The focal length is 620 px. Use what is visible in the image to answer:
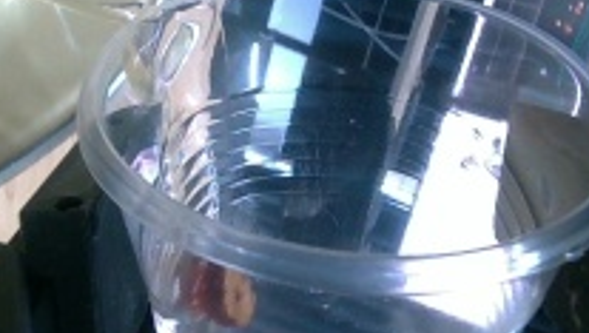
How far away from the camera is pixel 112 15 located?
0.475 feet

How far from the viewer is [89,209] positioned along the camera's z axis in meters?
0.07

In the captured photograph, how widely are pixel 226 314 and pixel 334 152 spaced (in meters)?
0.08

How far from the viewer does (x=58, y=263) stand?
72 millimetres

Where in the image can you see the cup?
(354, 209)

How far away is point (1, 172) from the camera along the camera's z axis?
11.8 cm

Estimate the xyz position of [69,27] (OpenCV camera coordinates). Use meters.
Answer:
(-0.052, -0.033, 0.141)

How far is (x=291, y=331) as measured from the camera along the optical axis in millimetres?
68

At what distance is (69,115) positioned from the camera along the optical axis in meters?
0.13

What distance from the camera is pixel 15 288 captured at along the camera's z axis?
0.209 ft

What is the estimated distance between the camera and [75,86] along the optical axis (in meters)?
0.14

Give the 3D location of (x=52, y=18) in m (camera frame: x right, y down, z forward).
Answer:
(-0.056, -0.034, 0.139)
